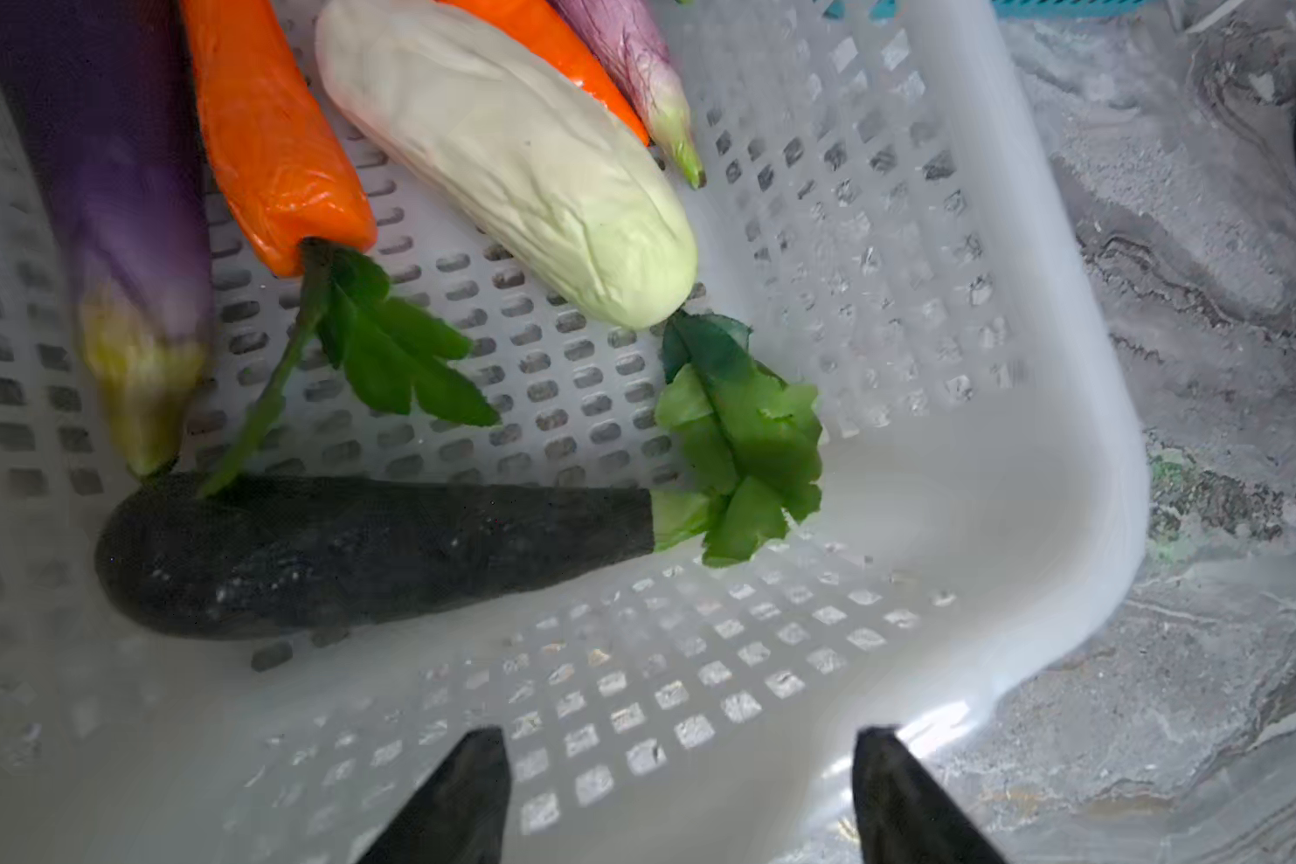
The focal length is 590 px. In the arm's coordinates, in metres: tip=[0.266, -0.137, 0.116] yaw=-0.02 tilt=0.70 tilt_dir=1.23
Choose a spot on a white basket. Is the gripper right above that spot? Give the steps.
White basket: at (1040, 396)
Spot straight below the gripper: (597, 657)
Offset right in the image ≈ 0.098 m
Offset up in the image ≈ 0.067 m
Image right, in the arm's axes = (cos(yaw), sin(yaw)) = (cos(-0.02), sin(-0.02)) = (1.000, -0.020)
Image up, in the arm's axes = (-sin(yaw), cos(yaw)) = (0.020, 1.000)
Move = offset right · image right + offset up · image up = 0.098 · (1.000, -0.020) + 0.067 · (0.020, 1.000) = (0.099, 0.065) m
Target = tip + move = (0.266, -0.137) + (0.099, 0.065) = (0.365, -0.072) m
Length of the move = √(0.099² + 0.065²) = 0.118 m
Lined up (within 0.02 m)? 0.118 ≥ 0.02, so no
